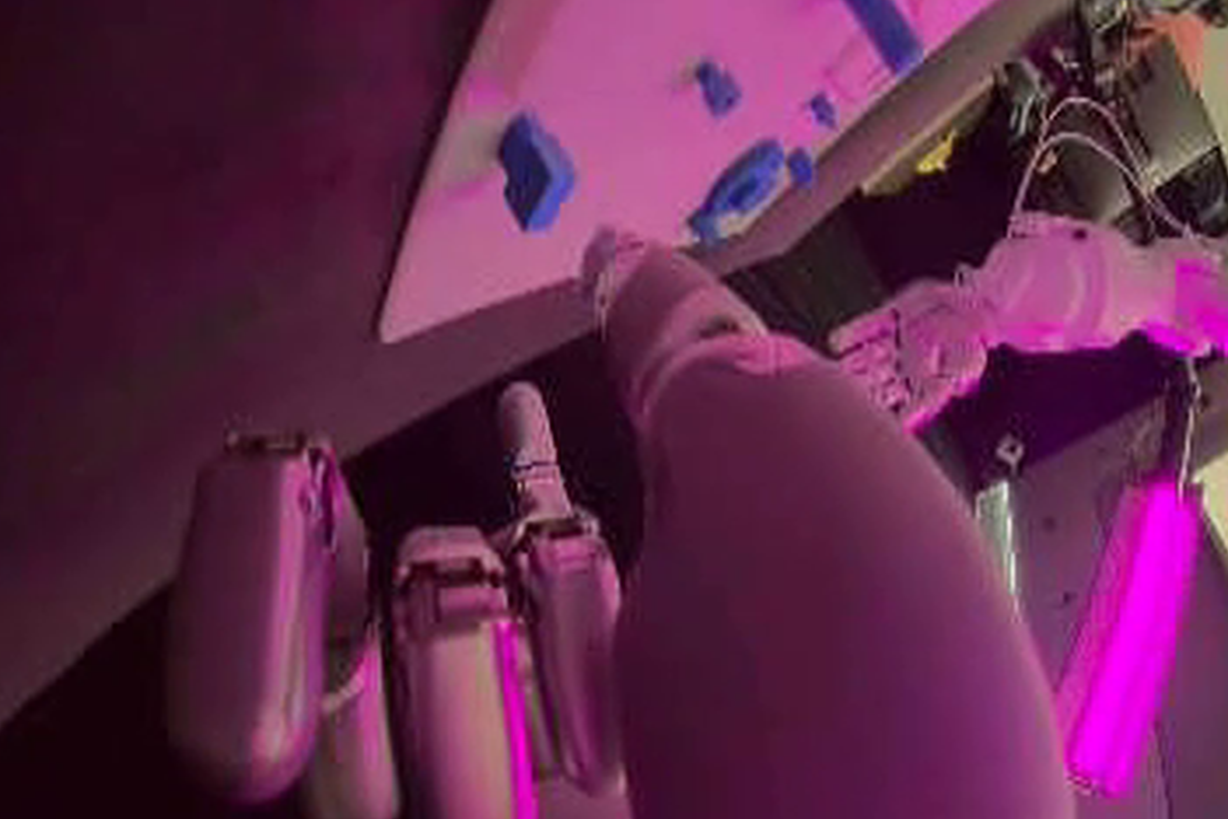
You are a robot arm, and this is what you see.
The real-world length of the blue block at <540, 176> comes to approximately three centimetres.
The range from the camera to the blue block at <540, 176> is thirteen centimetres.
